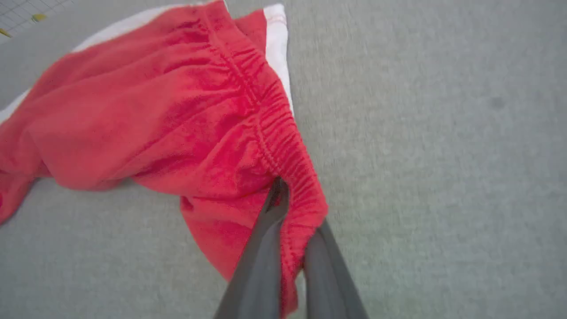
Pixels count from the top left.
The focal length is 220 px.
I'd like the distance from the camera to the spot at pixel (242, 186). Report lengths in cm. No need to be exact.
12
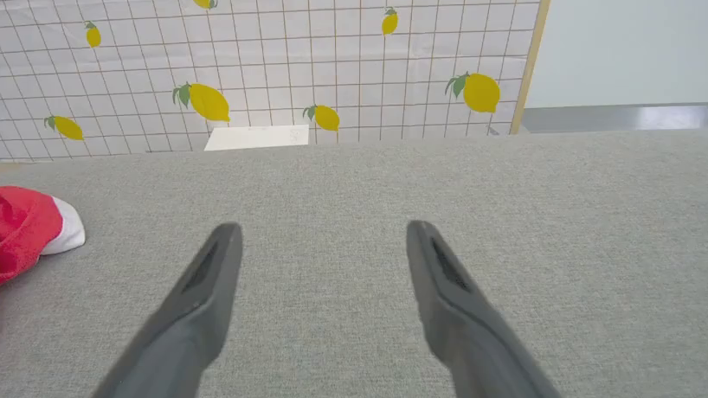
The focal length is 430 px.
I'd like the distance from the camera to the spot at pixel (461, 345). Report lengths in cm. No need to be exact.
8
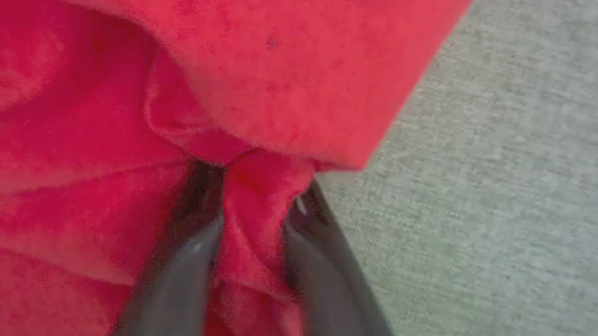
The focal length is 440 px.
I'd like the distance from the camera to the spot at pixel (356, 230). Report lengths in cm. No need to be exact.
11
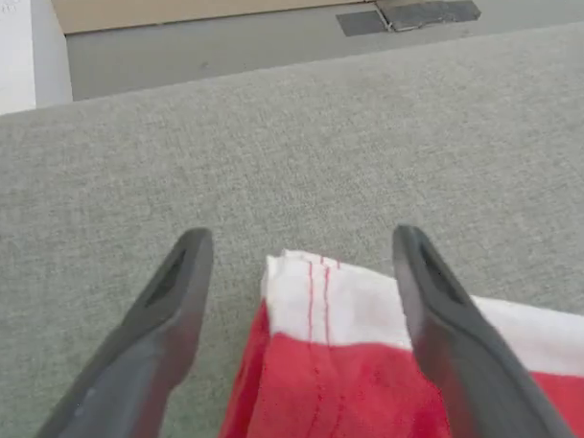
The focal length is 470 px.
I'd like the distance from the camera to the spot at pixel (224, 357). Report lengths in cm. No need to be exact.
12
